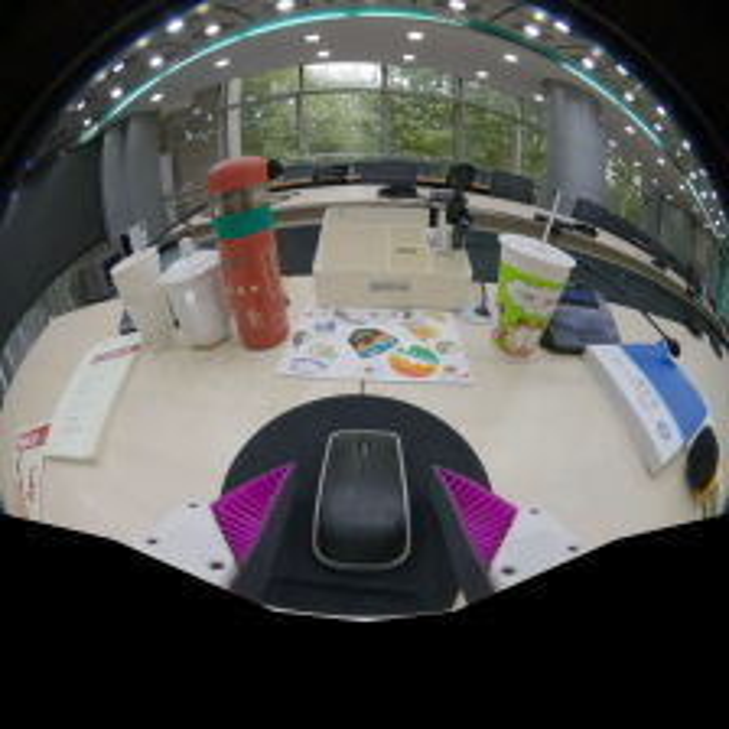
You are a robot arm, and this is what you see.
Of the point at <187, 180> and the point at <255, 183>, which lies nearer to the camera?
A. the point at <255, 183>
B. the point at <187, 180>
A
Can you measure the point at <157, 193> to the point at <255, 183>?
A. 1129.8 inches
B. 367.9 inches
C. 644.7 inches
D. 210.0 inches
D
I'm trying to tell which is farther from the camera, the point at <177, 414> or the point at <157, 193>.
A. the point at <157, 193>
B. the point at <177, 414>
A
